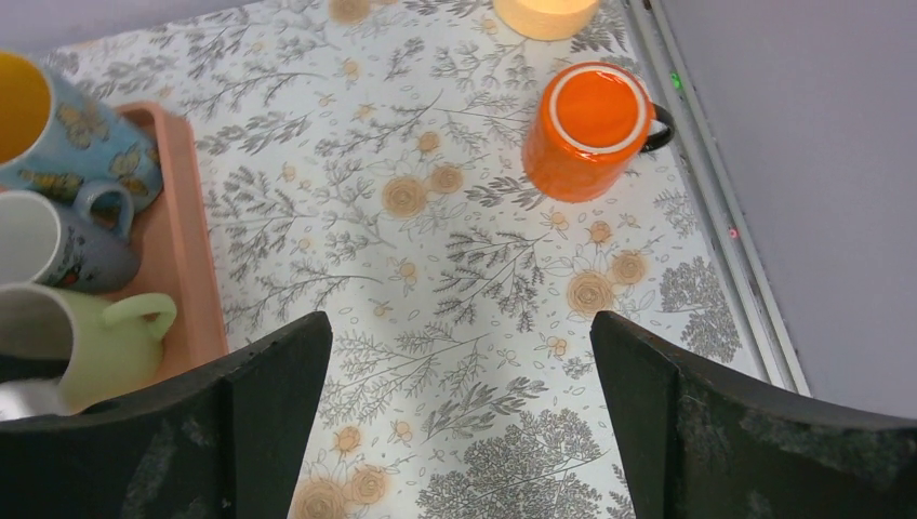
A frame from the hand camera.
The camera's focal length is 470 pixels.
Counting sideways only, which of the grey mug near <54, 254> or the orange mug near <589, 130> sits farther from the right side of the frame? -> The grey mug
Suppose the orange mug near <589, 130> stays put and the blue butterfly mug near <65, 141> gets nudged away from it. Seen from the camera, does the blue butterfly mug near <65, 141> slide left or right? -> Left
To drag the tray near <184, 270> away from the centre of the photo, which way should it be pulled, left or right? -> Left
Would the grey mug near <54, 254> mostly fit inside a crop of the image's right half? -> No
